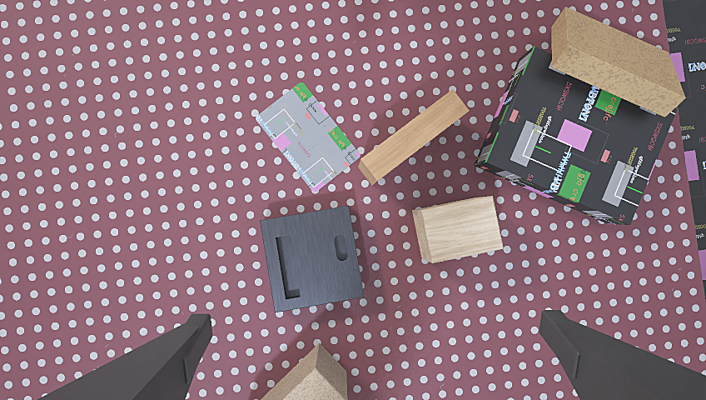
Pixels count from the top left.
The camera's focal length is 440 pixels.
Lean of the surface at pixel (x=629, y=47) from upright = 51°
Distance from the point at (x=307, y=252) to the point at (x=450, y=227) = 11.9 cm
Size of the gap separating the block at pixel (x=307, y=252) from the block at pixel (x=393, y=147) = 2.8 cm
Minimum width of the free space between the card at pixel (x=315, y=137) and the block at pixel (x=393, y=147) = 0.5 cm
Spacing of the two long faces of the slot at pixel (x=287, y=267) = 1.3 cm
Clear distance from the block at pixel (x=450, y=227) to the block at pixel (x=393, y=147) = 3.9 cm
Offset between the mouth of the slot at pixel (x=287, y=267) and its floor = 1.0 cm
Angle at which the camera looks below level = 88°
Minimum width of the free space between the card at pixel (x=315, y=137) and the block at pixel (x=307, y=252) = 1.7 cm
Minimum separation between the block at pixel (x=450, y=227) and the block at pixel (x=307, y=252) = 5.5 cm
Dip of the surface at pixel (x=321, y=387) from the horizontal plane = 0°
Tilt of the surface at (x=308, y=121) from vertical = 90°
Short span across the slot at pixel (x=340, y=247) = 0.9 cm
